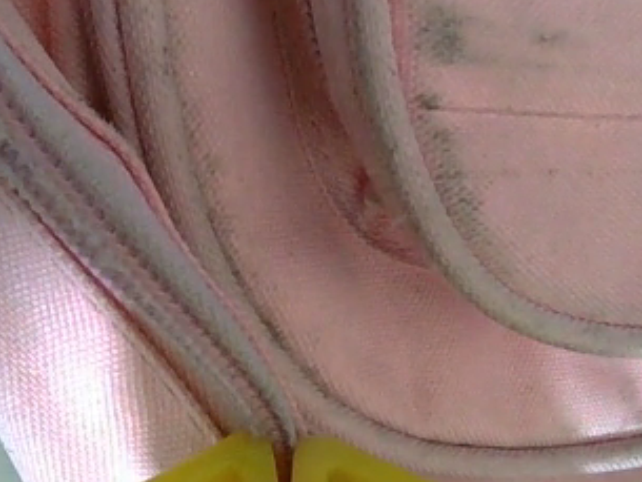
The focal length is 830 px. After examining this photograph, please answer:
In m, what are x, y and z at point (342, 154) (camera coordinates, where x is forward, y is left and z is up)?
(0.107, -0.003, 0.011)

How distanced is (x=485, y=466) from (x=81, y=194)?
79 millimetres

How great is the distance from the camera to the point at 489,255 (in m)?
0.11

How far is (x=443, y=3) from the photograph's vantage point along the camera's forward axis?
10.4 cm

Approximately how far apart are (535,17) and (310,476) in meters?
0.07

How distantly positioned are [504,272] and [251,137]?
0.04 meters

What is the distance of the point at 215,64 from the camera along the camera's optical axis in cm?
9.5

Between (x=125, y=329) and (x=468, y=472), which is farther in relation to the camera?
(x=468, y=472)

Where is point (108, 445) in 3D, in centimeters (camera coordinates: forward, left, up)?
(10.2, 2.6, -2.5)

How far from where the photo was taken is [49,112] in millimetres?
79

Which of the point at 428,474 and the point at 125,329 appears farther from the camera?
the point at 428,474

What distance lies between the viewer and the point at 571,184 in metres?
0.12

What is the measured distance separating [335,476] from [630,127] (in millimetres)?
75

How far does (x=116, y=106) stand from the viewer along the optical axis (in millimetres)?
90

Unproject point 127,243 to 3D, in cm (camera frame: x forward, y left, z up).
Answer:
(8.5, 2.0, 0.0)

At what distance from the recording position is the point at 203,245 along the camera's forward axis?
9.7 cm

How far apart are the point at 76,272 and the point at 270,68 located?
3.4 cm

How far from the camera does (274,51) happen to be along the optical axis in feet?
0.33

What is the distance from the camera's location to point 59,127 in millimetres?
80
